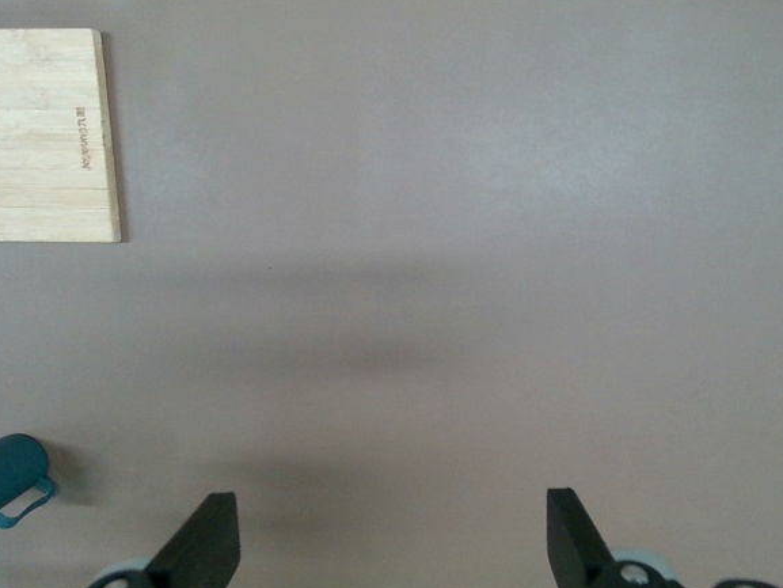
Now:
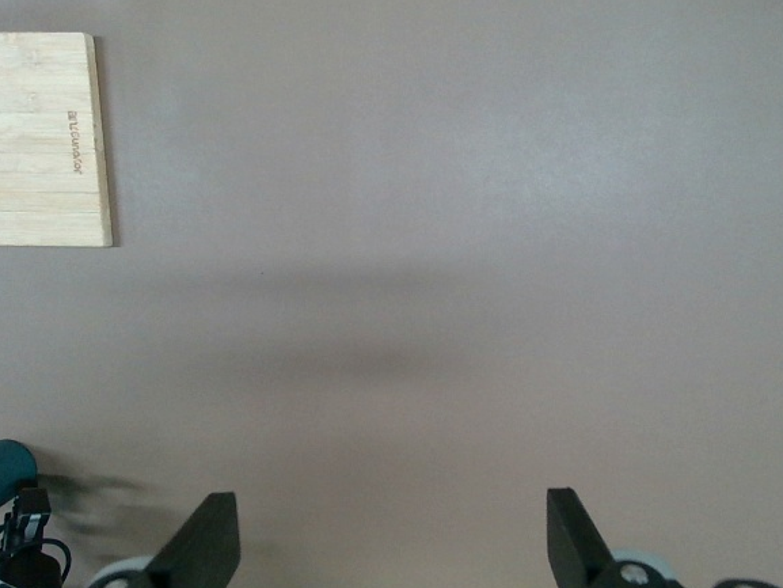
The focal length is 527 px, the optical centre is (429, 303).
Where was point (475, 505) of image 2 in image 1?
[482, 499]
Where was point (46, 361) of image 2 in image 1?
[56, 357]
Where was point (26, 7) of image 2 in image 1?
[34, 3]
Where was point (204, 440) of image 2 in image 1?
[212, 435]
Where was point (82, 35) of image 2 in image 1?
[89, 32]
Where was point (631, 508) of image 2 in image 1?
[638, 501]
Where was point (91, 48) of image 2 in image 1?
[99, 44]
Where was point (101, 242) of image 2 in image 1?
[109, 238]
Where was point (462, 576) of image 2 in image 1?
[469, 569]
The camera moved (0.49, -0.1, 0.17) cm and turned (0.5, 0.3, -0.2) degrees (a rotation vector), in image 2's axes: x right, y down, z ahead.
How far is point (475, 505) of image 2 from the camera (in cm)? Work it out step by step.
In image 1: (482, 499)
Lens distortion: small
With the camera's turn undone = (482, 499) rotated by (-0.5, -0.3, 0.2) degrees = (479, 504)
Shift in x = 479 − 475 = 4 px, too small to triangulate
Depth by eye ≈ 65.4 cm
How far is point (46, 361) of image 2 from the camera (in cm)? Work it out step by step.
In image 1: (56, 357)
Lens distortion: small
With the camera's turn undone = (56, 357) rotated by (-0.5, -0.3, 0.2) degrees = (51, 361)
Shift in x = 51 − 46 = 5 px, too small to triangulate
Depth by eye ≈ 66.1 cm
